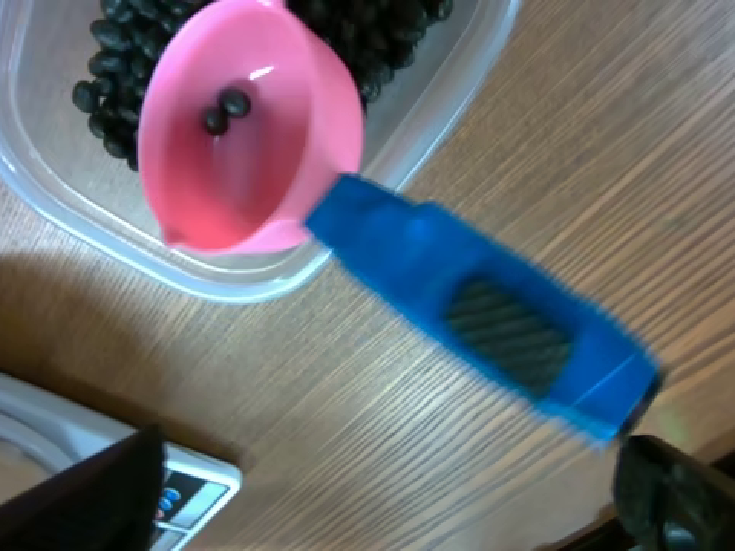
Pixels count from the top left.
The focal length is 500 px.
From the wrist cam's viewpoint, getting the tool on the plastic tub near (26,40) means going up.
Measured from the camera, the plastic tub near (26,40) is 138 millimetres away.
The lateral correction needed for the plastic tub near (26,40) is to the left.
